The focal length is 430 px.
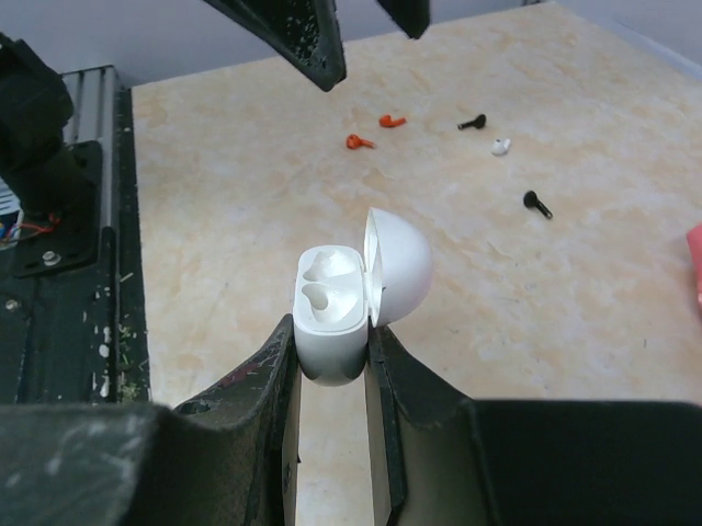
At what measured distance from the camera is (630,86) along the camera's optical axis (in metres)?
0.550

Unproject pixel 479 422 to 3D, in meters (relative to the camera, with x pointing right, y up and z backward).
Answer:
(0.012, -0.014, -0.039)

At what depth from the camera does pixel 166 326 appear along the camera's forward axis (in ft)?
1.148

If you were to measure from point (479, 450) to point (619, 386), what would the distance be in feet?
1.065

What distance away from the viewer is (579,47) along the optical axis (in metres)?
0.620

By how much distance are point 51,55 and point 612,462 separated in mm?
795

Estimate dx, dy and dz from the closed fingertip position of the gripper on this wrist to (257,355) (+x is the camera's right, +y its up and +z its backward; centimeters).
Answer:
(-1.9, -0.2, 4.3)

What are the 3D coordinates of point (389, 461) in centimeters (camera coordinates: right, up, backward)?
(0.7, -3.6, -7.8)

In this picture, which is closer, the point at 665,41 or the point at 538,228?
the point at 538,228

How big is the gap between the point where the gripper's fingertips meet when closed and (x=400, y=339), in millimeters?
192

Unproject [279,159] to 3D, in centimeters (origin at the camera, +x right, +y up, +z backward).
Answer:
(-8.0, 12.0, -48.2)

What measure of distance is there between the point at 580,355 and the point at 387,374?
0.280 metres

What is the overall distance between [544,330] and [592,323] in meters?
0.039

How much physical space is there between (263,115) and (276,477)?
1.708ft

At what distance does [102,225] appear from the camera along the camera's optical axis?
0.424m

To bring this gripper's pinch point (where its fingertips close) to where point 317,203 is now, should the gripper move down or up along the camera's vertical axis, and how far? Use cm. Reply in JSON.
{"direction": "up", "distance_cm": 8.4}

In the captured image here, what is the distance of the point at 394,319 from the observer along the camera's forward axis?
11.6cm

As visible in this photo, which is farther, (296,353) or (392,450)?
(296,353)

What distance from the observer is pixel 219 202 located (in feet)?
1.448

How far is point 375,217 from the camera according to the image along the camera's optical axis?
0.123 meters

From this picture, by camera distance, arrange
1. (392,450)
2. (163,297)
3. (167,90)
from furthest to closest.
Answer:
1. (167,90)
2. (163,297)
3. (392,450)

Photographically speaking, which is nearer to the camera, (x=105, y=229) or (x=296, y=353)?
(x=296, y=353)

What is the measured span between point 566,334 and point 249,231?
29.0cm

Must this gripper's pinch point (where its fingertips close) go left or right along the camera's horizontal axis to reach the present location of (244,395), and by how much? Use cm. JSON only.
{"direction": "left", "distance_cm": 1.7}

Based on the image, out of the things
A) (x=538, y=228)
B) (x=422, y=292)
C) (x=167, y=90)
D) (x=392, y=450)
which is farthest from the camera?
(x=167, y=90)

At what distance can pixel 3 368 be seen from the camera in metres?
0.325

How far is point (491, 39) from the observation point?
0.647 m
